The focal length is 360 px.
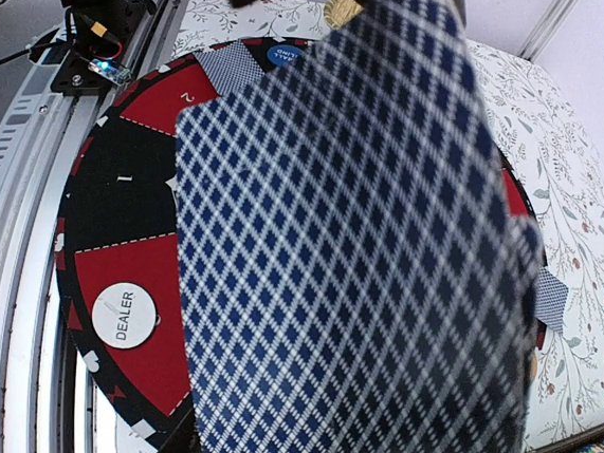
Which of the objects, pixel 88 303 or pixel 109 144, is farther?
pixel 109 144

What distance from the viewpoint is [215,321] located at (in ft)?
0.202

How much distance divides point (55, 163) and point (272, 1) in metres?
0.382

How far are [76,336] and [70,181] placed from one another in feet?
0.434

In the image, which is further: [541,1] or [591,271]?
[541,1]

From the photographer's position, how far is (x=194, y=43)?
0.378 m

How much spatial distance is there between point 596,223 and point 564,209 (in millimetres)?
77

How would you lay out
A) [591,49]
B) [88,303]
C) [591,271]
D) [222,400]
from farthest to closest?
[591,49] → [591,271] → [88,303] → [222,400]

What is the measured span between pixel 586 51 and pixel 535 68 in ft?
0.392

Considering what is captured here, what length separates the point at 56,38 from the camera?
1.108 ft

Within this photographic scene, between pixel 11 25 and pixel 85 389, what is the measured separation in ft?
1.634

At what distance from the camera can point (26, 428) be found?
171 mm

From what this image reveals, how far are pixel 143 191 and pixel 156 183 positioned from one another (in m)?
0.013

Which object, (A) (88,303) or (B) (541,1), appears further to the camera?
(B) (541,1)

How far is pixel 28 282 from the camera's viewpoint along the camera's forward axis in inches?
8.59

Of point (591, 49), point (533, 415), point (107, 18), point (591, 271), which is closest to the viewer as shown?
point (533, 415)

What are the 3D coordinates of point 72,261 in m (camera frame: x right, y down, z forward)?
(-0.172, 0.028, 0.232)

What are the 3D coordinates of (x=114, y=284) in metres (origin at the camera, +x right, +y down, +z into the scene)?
(-0.134, 0.042, 0.232)

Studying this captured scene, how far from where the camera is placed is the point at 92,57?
0.319 metres

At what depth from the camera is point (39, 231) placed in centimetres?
23.8

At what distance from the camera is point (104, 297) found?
0.226m

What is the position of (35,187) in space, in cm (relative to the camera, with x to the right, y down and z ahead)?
(-23.2, -3.2, 25.3)

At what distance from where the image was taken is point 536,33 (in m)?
0.572
